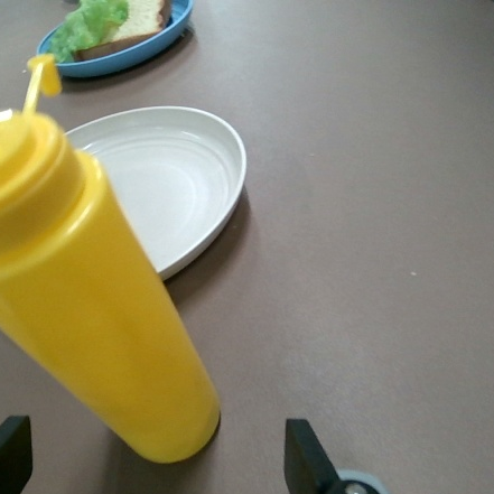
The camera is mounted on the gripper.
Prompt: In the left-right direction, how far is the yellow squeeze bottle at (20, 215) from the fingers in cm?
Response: left by 2.5 centimeters

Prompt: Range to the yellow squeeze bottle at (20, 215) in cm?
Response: approx. 9.0 centimeters

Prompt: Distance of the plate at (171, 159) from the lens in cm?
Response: approx. 33.3 centimeters

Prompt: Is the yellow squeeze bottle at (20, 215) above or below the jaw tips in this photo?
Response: above

